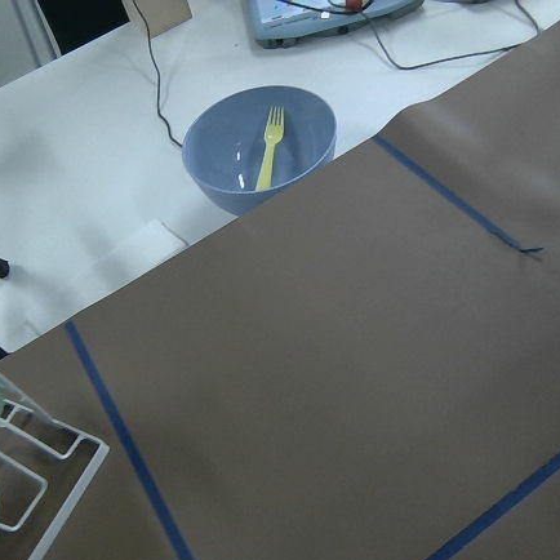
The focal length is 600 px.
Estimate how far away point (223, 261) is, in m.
0.628
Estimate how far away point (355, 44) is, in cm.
97.0
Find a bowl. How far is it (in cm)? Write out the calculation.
Pixel: (222, 151)
Opposite edges: (194, 179), (324, 101)
Size in the image = sqrt((324 - 194)^2 + (179 - 101)^2) = 152 px
True size: about 19.4 cm
Depth = focal length * true size / size in the image = 600 * 19.4 / 152 = 76.6 cm
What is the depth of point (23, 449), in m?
0.531
